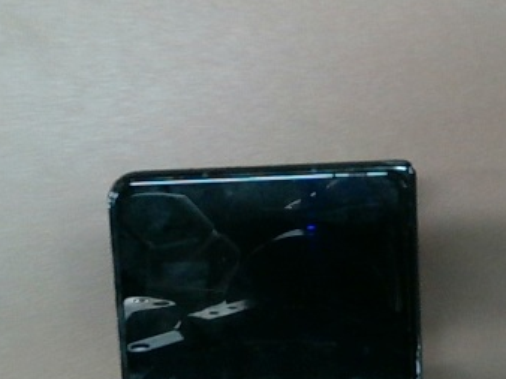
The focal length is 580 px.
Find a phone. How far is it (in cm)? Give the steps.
Location: (268, 300)
Edges: (122, 360), (420, 347)
Apparent span = sqrt((420 - 122)**2 + (360 - 347)**2) = 298 px
Actual span ~ 6.8 cm
Distance = focal length * actual span / apparent span = 580 * 6.8 / 298 = 13.2 cm
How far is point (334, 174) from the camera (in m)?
0.125
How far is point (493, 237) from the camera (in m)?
0.174
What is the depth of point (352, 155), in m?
0.168
